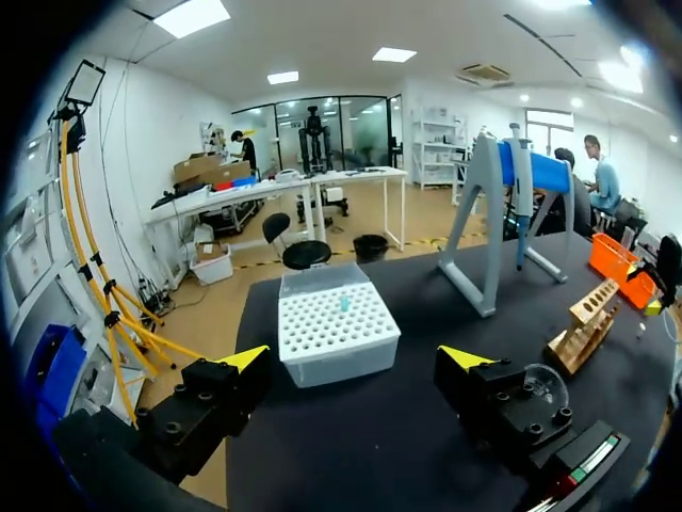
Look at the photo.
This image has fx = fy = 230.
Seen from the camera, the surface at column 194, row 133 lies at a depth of 2.483 meters.
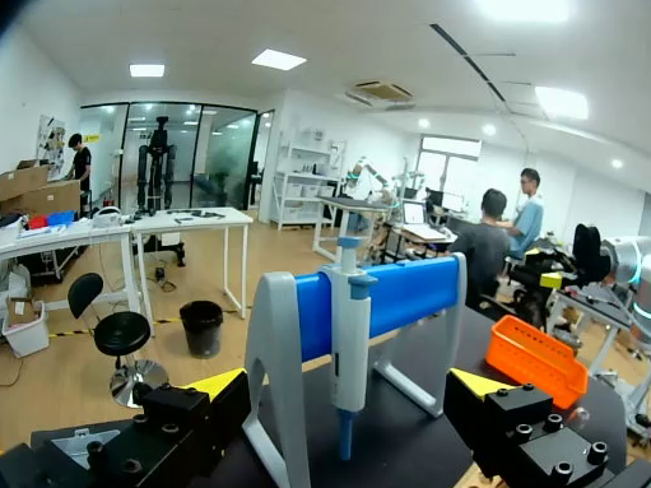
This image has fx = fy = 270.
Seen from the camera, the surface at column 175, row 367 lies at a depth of 1.294 meters.
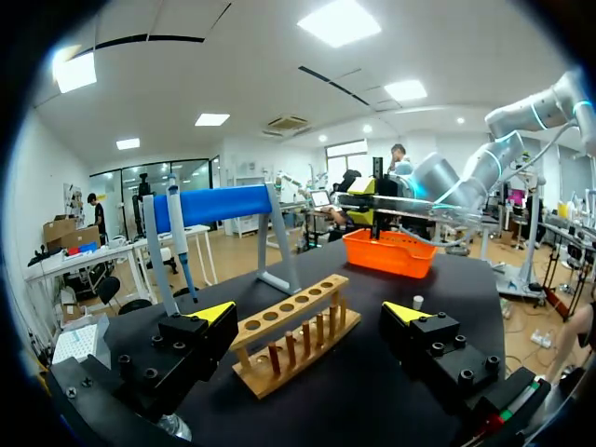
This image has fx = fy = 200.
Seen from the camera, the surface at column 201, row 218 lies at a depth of 0.337 meters.
